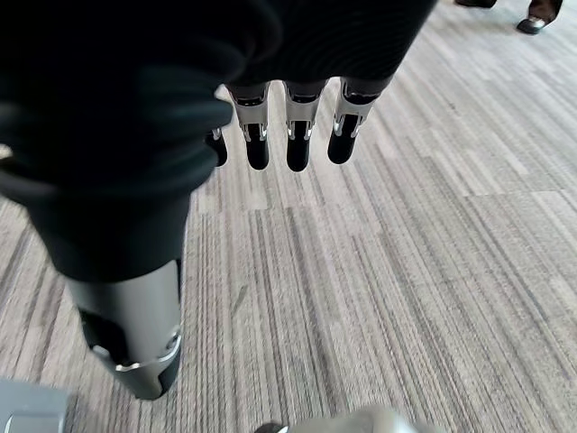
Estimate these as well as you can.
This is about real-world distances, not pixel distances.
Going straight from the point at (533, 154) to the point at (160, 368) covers 116 cm.
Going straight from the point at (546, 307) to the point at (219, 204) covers 73 cm.
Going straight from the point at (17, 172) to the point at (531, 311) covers 79 cm.
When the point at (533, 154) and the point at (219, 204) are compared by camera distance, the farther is the point at (533, 154).
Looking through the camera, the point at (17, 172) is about 5 cm away.
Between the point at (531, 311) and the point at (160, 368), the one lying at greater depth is the point at (531, 311).
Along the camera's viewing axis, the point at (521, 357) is 52 cm out.
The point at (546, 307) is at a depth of 59 cm.
